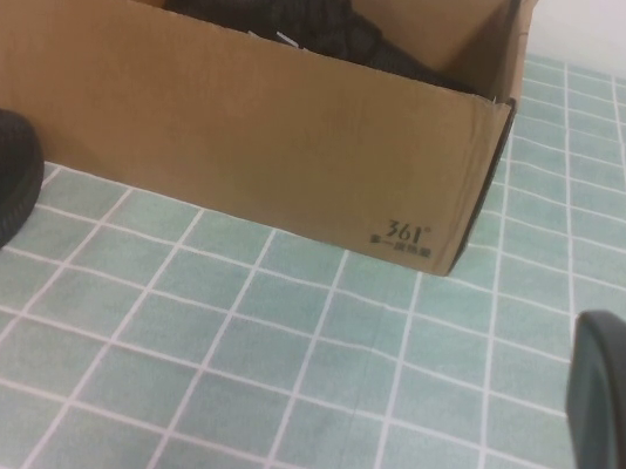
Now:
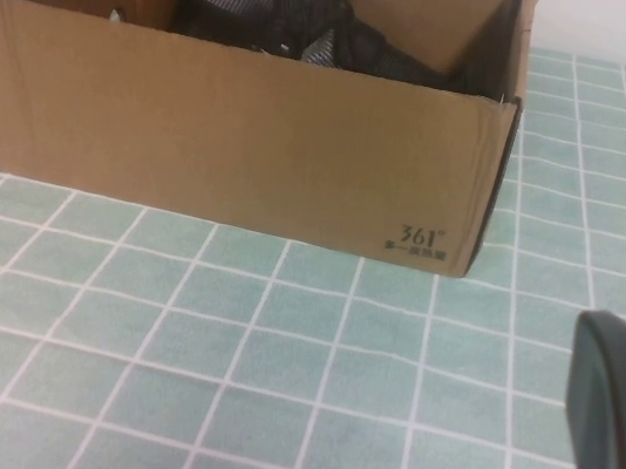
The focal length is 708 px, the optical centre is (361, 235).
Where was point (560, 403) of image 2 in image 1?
[536, 406]
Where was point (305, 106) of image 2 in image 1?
[299, 94]
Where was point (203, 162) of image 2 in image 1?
[192, 145]
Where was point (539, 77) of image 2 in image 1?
[531, 84]
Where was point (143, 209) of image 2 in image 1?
[128, 189]
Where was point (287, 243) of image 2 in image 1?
[272, 232]
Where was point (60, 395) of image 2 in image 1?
[33, 372]
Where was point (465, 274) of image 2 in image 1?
[449, 273]
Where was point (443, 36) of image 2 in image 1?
[439, 35]
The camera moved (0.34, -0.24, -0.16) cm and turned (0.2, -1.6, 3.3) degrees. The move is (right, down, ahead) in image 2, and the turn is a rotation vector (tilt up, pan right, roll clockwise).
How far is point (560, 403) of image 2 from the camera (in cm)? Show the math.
Match in image 1: (536, 406)
Lens distortion: small
Without the rotation = (536, 406) rotated by (-0.2, 1.6, -3.3) degrees = (567, 399)
Disparity in x = 567 − 560 = 7 px, too small to triangulate
Depth ≈ 37.1 cm
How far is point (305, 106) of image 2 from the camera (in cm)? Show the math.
Match in image 1: (299, 94)
Lens distortion: small
Without the rotation = (299, 94) rotated by (-0.2, 1.6, -3.3) degrees = (311, 100)
Disparity in x = 311 − 305 = 6 px, too small to triangulate
Depth ≈ 37.6 cm
